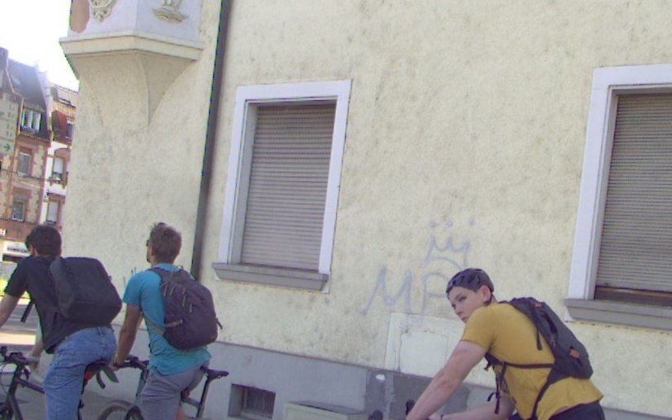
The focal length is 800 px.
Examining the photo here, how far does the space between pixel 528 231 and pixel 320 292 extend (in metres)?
2.26

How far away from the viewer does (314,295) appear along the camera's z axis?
26.9 ft

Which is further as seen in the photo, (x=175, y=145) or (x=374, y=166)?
(x=175, y=145)

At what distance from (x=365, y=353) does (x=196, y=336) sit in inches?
124

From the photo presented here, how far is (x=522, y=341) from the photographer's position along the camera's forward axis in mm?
3549

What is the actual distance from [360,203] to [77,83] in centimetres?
460

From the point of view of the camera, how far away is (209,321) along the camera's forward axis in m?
4.97

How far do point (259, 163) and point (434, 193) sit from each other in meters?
2.34

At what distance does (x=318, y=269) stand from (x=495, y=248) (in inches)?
80.4

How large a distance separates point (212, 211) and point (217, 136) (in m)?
0.81

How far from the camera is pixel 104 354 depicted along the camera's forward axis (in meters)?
4.39

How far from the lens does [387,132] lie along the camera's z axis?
7998 mm

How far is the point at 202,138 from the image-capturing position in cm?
944

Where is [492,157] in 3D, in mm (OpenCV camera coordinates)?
(1421, -447, 7302)

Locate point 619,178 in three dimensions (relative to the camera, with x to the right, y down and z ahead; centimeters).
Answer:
(242, -26, 681)

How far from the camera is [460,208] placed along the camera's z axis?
7.44m

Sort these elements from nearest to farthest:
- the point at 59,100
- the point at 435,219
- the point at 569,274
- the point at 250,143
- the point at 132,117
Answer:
the point at 569,274 → the point at 435,219 → the point at 250,143 → the point at 132,117 → the point at 59,100

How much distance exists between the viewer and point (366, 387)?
7634mm

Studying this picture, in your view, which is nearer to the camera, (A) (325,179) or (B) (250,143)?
(A) (325,179)

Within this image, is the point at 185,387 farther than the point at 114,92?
No

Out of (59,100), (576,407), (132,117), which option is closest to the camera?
(576,407)

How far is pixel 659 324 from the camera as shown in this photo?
244 inches

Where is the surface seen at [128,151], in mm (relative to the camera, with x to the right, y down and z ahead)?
(-2511, -661, 10093)
